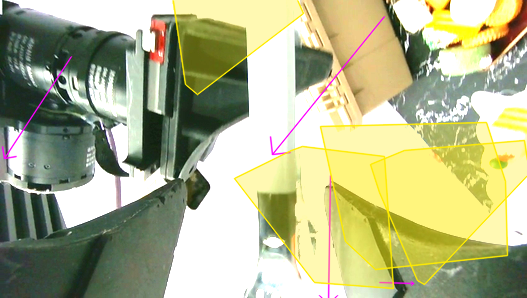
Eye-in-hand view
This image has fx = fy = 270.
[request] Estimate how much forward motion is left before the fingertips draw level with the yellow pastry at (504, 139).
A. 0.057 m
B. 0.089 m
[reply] B
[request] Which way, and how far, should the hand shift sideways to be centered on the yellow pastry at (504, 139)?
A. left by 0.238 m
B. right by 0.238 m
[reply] B
